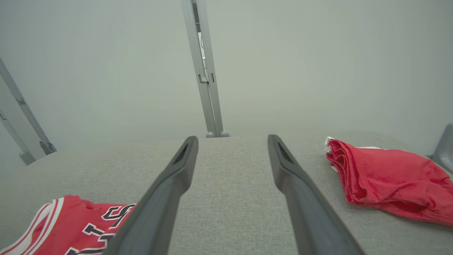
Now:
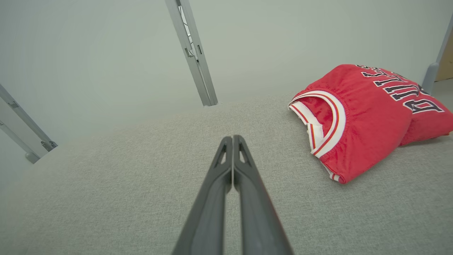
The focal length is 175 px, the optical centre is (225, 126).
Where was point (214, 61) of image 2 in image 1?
[225, 90]
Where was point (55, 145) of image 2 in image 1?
[52, 148]
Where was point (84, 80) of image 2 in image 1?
[94, 90]
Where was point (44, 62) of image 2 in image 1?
[58, 66]
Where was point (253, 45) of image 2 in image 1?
[267, 81]
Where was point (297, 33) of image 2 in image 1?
[313, 75]
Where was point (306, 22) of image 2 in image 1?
[324, 65]
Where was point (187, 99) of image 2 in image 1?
[192, 123]
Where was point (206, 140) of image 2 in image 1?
[201, 184]
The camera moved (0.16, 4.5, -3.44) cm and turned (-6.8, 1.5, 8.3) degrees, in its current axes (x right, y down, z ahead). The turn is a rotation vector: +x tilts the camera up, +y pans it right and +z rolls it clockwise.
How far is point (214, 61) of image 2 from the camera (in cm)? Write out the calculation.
In image 1: (225, 90)
Lens distortion: small
With the camera's turn undone = (225, 90) rotated by (6.8, -1.5, -8.3) degrees = (213, 68)
Parallax in y = 68 - 61 = 7 px, too small to triangulate
Depth ≈ 72.5 cm
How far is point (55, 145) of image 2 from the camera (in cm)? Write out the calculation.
In image 1: (52, 148)
Lens distortion: too large to triangulate
Depth ≈ 101.2 cm
